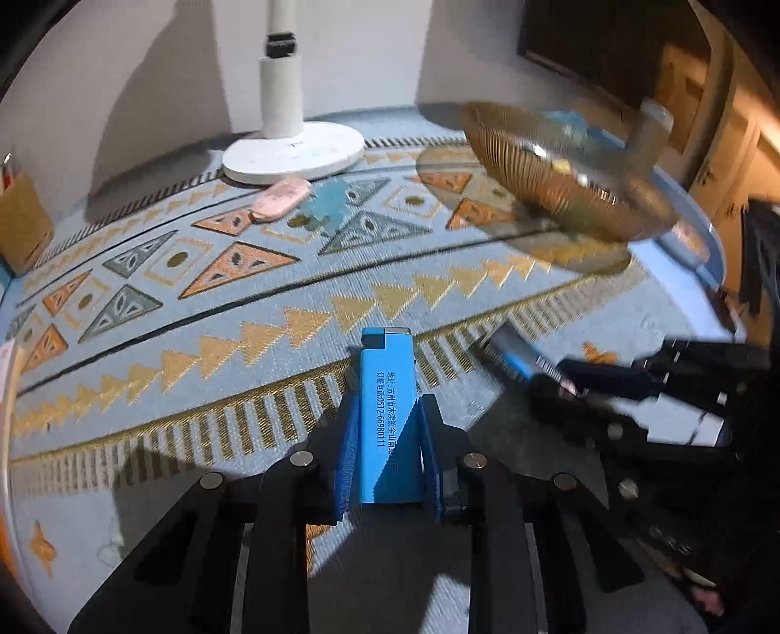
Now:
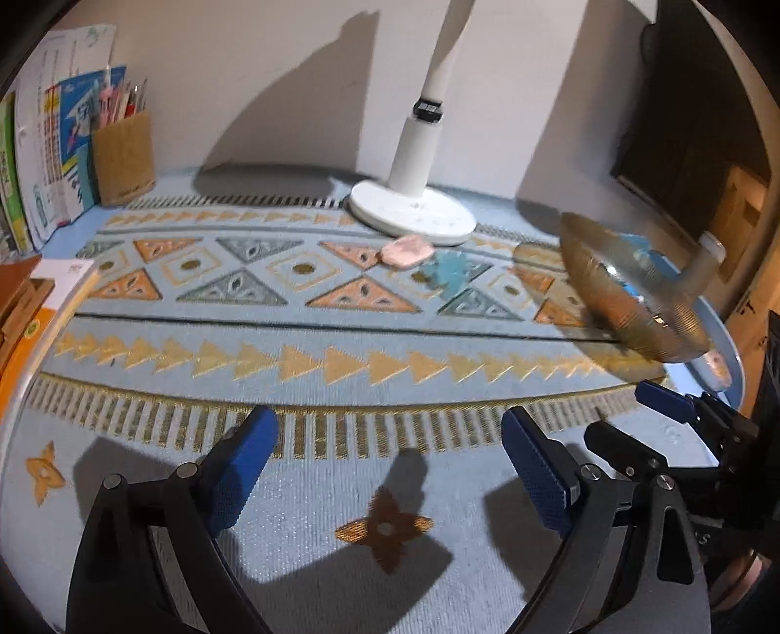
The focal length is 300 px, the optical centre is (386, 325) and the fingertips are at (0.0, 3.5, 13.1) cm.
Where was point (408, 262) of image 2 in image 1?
[281, 209]
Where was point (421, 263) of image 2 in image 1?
[299, 205]
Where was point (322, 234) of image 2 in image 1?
[196, 213]
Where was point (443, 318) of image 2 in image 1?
[326, 259]
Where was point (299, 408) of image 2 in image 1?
[183, 415]
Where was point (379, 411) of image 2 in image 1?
[257, 394]
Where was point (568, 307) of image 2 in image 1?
[493, 201]
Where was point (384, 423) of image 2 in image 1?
[266, 406]
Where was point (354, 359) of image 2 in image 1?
[227, 340]
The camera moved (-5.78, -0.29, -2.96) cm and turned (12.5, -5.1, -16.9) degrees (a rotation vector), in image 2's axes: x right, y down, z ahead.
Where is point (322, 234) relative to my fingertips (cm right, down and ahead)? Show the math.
In image 1: (196, 213)
Lens distortion: too large to triangulate
Depth by eye ~ 27.9 cm
Right of the camera ~ -6.3 cm
Down from the camera ~ -8.9 cm
From the fingertips = (right, down, depth) - fingertips = (-6.3, -8.9, 27.9) - (0.0, 3.5, 13.1) = (-6.3, -12.4, 14.8) cm
Between the fingers? no
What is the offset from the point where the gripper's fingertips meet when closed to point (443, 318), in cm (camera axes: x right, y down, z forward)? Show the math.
In image 1: (326, 259)
Lens distortion: small
Without the rotation = (326, 259) rotated by (-12.5, 5.1, 16.9) degrees = (366, 315)
Disparity in x = 366 - 443 = -77 px
Pixels from centre = 366 - 386 = -20 px
Depth = (focal length * move right - pixels from centre * move ahead) / disparity = (300 * (-5.78) - (-20) * (-2.96)) / (-77) = (-1734 - 59.2) / (-77) = -1793.2 / (-77) = 23.3 cm
Right of the camera = (x - centre x) * depth / focal length = (443 - 386) * 23.3 / 300 = 4.4 cm
Down from the camera = (y - centre y) * depth / focal length = (318 - 325) * 23.3 / 300 = -0.5 cm
From the fingertips = (right, down, depth) - fingertips = (4.4, -0.5, 23.3) - (0.0, 3.5, 13.1) = (4.4, -4.0, 10.2) cm
Between the fingers? no
